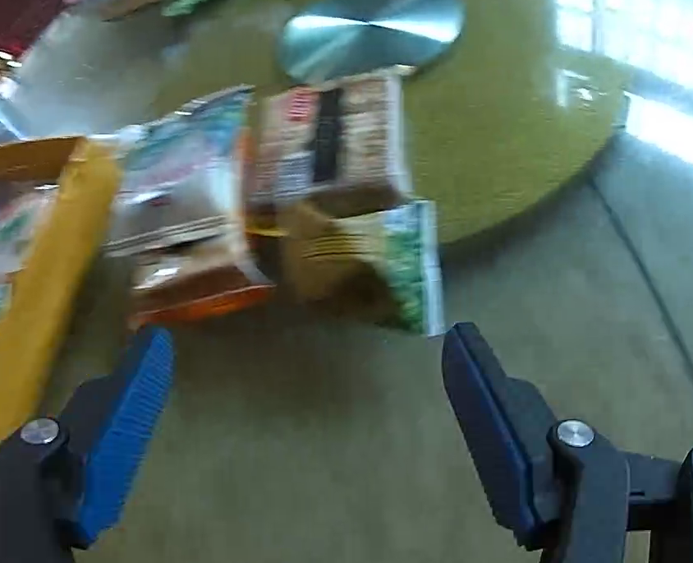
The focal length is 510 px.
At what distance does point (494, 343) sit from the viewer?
7.84 inches

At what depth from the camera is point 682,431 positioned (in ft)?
0.51

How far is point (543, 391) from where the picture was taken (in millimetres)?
184

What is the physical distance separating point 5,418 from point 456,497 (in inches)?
8.00

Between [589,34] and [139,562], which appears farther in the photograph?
[589,34]

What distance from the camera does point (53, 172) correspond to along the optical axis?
28.5cm

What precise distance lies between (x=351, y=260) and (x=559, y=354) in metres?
0.09

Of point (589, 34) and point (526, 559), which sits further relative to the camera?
point (589, 34)

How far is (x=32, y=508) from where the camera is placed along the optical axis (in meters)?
0.06

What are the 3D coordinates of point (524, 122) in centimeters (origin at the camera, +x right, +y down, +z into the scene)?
(8.5, -7.3, 22.1)

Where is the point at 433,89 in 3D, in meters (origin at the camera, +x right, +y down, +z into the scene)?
(0.046, -0.098, 0.246)

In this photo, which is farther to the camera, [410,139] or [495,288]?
[410,139]

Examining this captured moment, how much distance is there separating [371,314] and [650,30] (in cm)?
22.4

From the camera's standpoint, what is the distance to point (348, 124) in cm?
21.6

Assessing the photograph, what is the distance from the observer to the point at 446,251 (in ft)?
0.73

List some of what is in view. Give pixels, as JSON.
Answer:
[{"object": "glass", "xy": [371, 25]}]

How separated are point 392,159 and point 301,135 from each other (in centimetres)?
4.8

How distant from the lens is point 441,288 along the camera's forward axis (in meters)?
0.22
